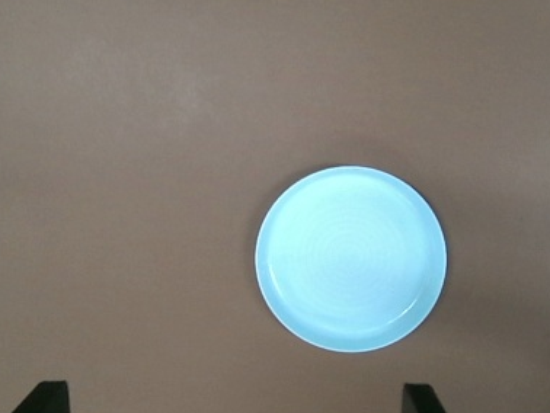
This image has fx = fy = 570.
Prompt: So is the surface at 83,38 further from the camera than 1000 mm, would you say? (yes/no)
Response: no

Prompt: So is the surface at 488,167 further from the camera than 400 mm, would you say? (yes/no)
Response: yes

Prompt: So is the surface at 272,37 further from the camera than 710 mm, would you say? (yes/no)
Response: no

Prompt: So is the surface at 128,32 further from the camera than 290 mm, would you say? (yes/no)
Response: yes

Prompt: So is the surface at 58,295 further from the camera than 400 mm, would you say? (yes/no)
Response: yes

Prompt: So is the surface at 411,154 further from the camera than 1000 mm, would you say? (yes/no)
Response: no

Prompt: I want to know how far the surface at 28,208 is from the camera.
Response: roughly 602 mm

Prompt: how far apart the surface at 488,167 and the surface at 83,38
Response: roughly 430 mm

